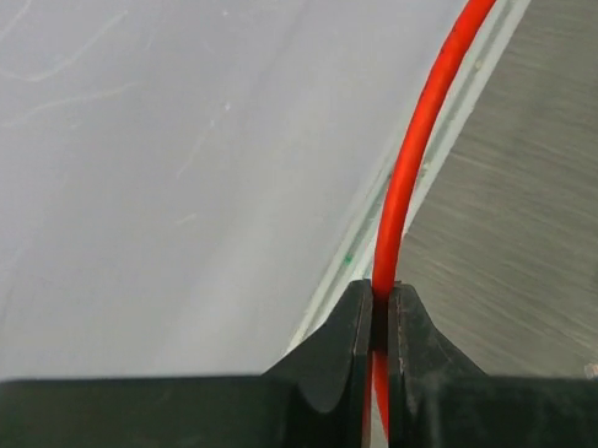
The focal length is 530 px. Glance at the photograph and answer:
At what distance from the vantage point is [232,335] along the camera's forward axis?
45.2 centimetres

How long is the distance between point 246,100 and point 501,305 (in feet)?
0.782

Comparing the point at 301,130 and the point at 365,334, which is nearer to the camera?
the point at 365,334

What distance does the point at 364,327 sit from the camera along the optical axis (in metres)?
0.106

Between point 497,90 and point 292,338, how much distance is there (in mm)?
299

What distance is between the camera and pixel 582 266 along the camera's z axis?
1.200 ft

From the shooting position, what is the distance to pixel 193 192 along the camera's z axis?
36.2 centimetres

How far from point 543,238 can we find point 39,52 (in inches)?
13.39

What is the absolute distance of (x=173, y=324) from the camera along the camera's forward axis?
1.308 ft

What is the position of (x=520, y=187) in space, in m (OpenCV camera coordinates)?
(0.178, -0.030, 0.407)

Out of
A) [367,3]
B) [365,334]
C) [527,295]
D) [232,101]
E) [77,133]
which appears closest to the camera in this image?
[365,334]

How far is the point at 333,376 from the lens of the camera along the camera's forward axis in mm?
81

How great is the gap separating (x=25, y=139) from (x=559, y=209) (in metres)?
0.349

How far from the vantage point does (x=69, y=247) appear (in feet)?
1.028

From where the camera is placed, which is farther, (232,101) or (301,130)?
(301,130)

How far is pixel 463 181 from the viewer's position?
432 millimetres

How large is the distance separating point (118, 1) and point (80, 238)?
127 millimetres

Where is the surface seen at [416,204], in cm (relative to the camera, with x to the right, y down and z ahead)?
(10.2, -1.7, 44.7)

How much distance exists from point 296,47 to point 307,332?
26.1 centimetres

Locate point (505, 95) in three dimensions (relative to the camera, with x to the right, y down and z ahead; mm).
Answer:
(177, -111, 435)

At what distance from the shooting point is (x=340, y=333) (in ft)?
0.335

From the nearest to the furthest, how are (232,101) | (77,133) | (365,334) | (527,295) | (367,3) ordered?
1. (365,334)
2. (77,133)
3. (232,101)
4. (527,295)
5. (367,3)

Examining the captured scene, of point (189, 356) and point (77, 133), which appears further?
point (189, 356)
